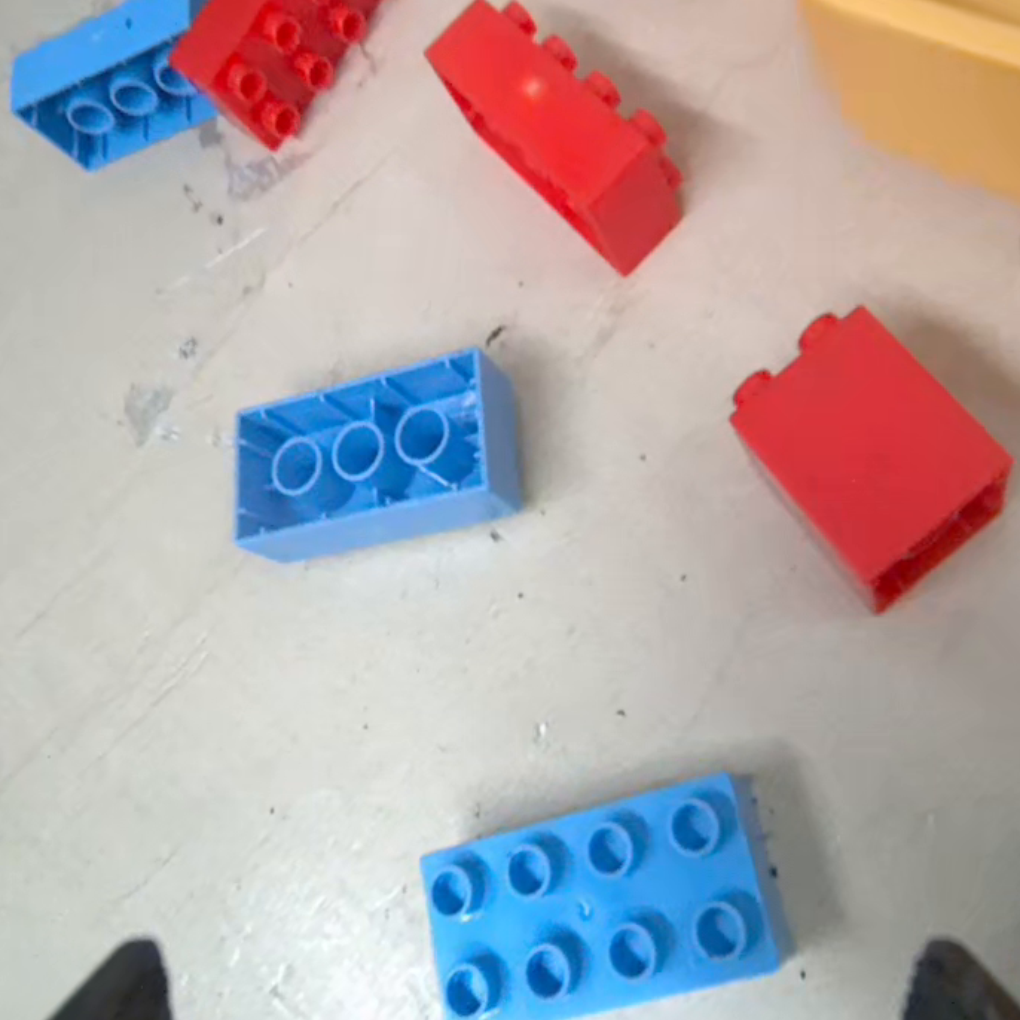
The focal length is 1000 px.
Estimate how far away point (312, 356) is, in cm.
26.9
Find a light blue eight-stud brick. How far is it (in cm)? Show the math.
Location: (607, 906)
Edge pixels: (432, 946), (769, 868)
Apparent size = √((769 − 432)² + (946 − 868)²) = 346 px
Physical size ≈ 6.7 cm
Depth = focal length × physical size ÷ apparent size = 1000 × 6.7 ÷ 346 = 19.4 cm
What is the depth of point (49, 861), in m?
0.25
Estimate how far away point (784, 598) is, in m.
0.21
